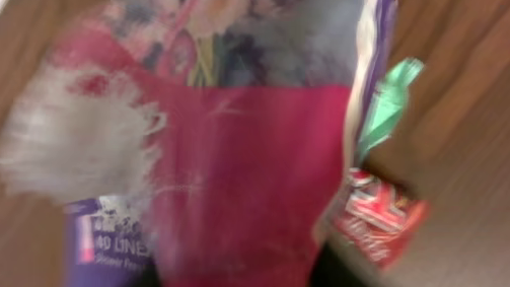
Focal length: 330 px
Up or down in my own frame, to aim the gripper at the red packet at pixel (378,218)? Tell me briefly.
Go down.
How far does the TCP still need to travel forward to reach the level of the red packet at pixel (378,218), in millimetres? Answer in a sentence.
Along the tool axis, the red packet at pixel (378,218) sits beyond the tool tip by 70 millimetres.
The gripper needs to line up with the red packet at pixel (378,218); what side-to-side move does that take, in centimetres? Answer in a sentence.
The left-right offset of the red packet at pixel (378,218) with respect to the end effector is 7.7 centimetres to the right.
